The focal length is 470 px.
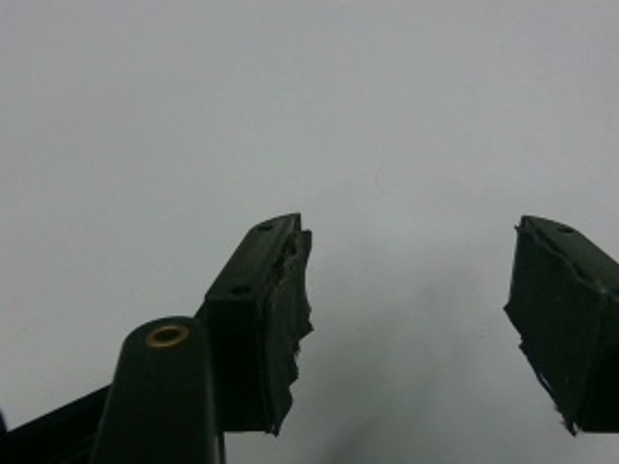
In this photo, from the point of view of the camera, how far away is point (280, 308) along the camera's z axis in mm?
84

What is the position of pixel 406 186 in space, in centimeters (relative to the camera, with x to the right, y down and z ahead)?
(3.9, -1.8, 18.5)

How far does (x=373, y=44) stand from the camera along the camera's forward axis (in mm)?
237

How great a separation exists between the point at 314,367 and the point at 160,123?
0.432 feet

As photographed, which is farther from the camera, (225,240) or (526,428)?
(225,240)

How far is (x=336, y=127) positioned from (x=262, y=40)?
75mm

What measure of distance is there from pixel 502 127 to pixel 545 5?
10.3 cm

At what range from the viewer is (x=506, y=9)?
0.808ft

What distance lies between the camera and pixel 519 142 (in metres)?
0.192

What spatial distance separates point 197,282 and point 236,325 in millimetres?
98

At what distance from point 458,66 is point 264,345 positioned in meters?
0.193

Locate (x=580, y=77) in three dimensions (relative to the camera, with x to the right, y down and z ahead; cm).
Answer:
(12.9, -7.4, 21.2)

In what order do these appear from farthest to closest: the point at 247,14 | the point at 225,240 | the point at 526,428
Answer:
the point at 247,14 → the point at 225,240 → the point at 526,428

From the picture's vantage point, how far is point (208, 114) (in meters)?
0.218

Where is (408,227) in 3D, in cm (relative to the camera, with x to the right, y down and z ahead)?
(3.7, -0.2, 17.4)

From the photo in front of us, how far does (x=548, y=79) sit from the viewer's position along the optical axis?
0.213 meters

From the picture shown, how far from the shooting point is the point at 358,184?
0.188 meters

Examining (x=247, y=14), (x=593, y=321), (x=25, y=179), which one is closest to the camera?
(x=593, y=321)

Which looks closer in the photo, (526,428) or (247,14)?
(526,428)

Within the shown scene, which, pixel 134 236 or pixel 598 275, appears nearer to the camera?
pixel 598 275

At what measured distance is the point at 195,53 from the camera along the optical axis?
0.244m

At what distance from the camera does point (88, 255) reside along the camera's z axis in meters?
0.181

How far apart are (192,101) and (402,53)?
0.338 feet
